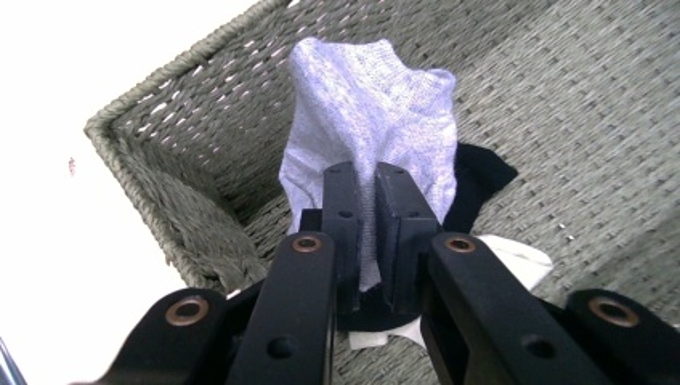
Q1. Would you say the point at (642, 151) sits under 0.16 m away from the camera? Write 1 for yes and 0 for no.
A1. 0

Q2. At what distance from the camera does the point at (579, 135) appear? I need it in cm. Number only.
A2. 24.8

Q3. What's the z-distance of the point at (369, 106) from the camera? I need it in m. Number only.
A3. 0.131

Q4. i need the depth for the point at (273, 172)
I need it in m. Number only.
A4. 0.254

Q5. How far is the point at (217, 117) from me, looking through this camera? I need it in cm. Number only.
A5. 19.7

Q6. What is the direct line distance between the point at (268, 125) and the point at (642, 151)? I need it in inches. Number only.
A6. 10.4

